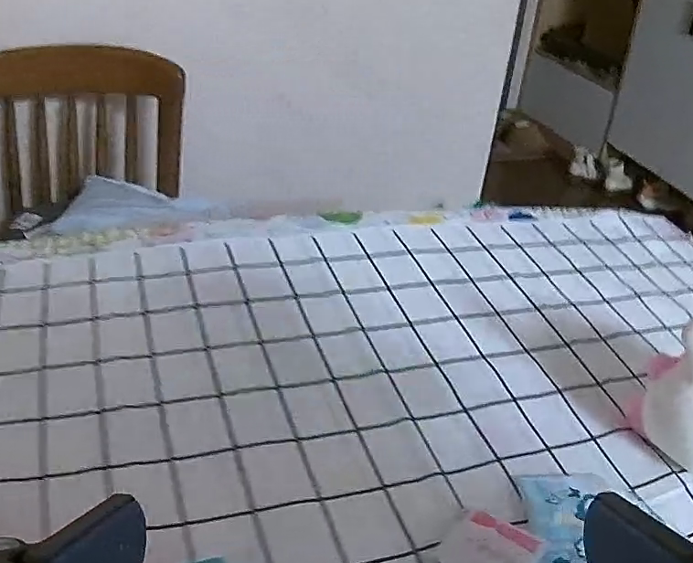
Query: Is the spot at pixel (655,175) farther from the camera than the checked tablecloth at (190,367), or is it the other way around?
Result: The spot at pixel (655,175).
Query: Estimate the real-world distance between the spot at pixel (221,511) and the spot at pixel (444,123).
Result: 1219 mm.
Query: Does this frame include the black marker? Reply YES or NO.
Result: NO.
